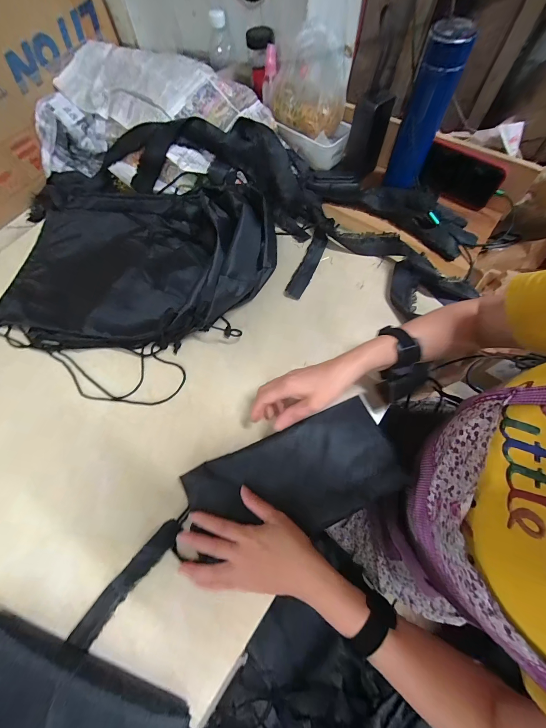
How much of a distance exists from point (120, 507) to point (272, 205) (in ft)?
1.86

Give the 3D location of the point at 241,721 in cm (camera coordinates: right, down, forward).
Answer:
(-6.2, 70.7, 56.0)

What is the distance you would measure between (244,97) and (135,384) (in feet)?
1.86

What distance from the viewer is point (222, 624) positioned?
0.33 meters

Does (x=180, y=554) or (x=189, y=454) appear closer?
(x=180, y=554)

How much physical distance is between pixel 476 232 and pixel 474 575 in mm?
550

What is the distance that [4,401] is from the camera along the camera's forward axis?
17.69 inches

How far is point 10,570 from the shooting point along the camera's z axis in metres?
0.36

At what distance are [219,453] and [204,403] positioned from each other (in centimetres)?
7.9

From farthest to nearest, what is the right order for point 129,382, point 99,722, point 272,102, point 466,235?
point 272,102 → point 466,235 → point 129,382 → point 99,722

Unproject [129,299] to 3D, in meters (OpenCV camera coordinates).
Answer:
(-0.250, -0.113, 0.492)

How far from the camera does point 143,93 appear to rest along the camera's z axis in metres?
0.50

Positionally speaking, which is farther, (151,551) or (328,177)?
(328,177)

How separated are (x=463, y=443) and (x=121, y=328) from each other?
490mm

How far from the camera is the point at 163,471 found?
1.282 ft

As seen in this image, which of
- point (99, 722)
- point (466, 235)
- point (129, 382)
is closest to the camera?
point (99, 722)

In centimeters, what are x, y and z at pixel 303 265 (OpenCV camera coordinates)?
(5.7, -18.3, 52.7)

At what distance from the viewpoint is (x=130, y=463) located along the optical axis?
15.66 inches

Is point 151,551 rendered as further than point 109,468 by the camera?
No

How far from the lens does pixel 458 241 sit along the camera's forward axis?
51.5cm

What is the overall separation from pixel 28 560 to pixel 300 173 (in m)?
0.74

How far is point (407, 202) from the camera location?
1.774 ft

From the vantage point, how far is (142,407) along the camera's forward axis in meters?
0.44
